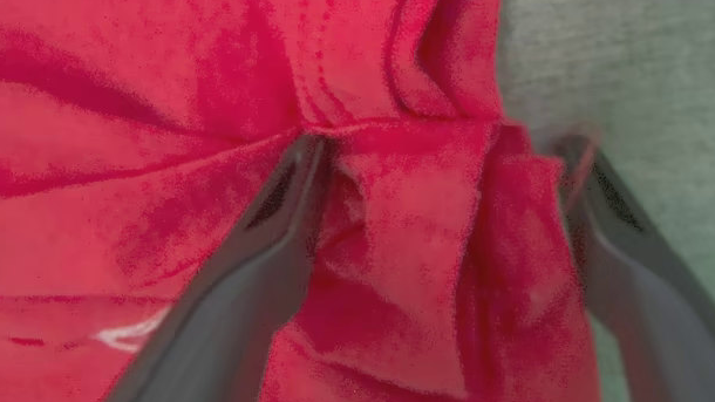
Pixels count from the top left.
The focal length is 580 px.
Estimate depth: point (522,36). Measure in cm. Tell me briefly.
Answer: Point (522,36) lies at roughly 8.5 centimetres from the camera.
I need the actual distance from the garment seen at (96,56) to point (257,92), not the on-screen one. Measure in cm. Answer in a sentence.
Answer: Measured point to point, the garment seen at (96,56) and point (257,92) are 3.0 centimetres apart.
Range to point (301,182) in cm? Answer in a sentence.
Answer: The distance from the camera to point (301,182) comes out to 9.3 centimetres.
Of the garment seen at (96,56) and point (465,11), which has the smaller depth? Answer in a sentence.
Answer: Of the garment seen at (96,56) and point (465,11), the camera is closer to point (465,11).
